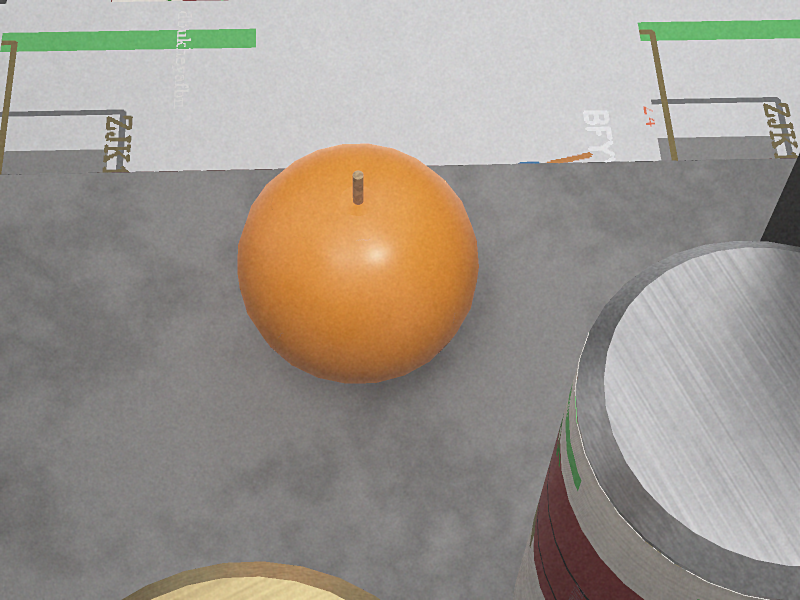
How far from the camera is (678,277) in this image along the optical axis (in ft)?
0.784

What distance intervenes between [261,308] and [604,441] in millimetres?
130

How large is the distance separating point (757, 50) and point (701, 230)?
70mm

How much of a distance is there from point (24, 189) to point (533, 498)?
16.6 centimetres

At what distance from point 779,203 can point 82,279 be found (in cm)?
19.6

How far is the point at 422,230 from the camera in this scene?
327mm

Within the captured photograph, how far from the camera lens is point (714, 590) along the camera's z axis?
218 millimetres

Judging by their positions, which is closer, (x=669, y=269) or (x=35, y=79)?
(x=669, y=269)

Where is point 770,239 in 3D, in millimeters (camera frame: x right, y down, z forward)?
(72, -12, 271)

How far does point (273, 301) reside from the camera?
329mm

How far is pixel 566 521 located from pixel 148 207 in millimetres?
185

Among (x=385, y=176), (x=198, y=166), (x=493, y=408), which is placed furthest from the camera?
(x=198, y=166)

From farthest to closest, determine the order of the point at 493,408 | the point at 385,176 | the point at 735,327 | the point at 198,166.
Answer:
the point at 198,166
the point at 493,408
the point at 385,176
the point at 735,327

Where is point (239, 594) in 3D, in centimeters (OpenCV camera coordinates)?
(-2.5, 4.7, 22.1)

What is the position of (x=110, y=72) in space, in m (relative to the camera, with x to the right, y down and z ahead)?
(-0.086, -0.068, 0.415)

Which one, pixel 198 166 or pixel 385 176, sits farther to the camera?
pixel 198 166

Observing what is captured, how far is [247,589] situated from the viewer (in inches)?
8.71

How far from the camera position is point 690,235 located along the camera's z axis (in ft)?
1.281

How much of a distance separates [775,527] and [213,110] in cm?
24.1

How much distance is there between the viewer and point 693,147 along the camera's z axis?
406mm

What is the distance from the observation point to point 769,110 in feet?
1.357

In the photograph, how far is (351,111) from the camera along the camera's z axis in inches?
16.12
